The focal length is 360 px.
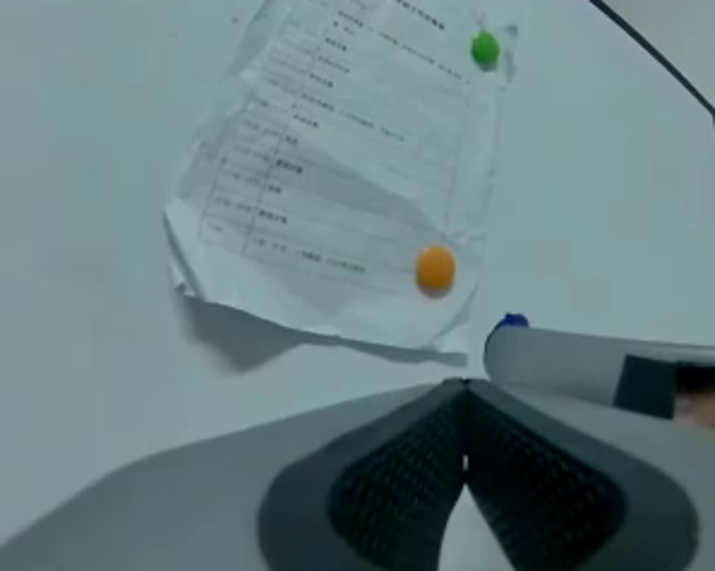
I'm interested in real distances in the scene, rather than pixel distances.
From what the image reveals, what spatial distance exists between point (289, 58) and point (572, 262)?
28.6 cm

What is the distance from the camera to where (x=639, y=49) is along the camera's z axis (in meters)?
0.33

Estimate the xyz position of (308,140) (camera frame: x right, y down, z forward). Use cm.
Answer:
(-3.4, -8.9, 21.8)

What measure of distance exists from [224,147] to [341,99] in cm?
8.2

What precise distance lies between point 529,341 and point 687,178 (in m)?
0.49

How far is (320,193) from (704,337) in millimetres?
534

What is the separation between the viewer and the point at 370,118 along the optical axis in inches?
9.13

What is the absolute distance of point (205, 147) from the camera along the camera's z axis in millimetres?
199

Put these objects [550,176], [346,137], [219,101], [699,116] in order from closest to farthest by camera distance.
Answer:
[219,101] < [346,137] < [550,176] < [699,116]

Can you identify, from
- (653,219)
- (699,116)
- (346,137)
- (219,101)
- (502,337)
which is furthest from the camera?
(699,116)

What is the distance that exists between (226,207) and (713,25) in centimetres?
120.3

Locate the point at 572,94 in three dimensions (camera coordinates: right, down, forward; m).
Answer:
(0.215, -0.193, 0.290)

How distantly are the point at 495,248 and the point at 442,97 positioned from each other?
0.13 m

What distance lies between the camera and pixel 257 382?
0.22 metres

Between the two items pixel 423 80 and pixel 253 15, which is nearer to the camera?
pixel 253 15

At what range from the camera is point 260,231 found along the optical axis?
214mm

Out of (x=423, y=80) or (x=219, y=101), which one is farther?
(x=423, y=80)

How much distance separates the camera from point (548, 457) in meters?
0.07

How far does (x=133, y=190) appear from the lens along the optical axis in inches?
7.79

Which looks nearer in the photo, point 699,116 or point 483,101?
point 483,101

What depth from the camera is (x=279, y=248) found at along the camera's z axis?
218 mm

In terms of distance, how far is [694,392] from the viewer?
0.07 meters

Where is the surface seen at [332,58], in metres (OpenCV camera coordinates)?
(-0.024, -0.152, 0.220)
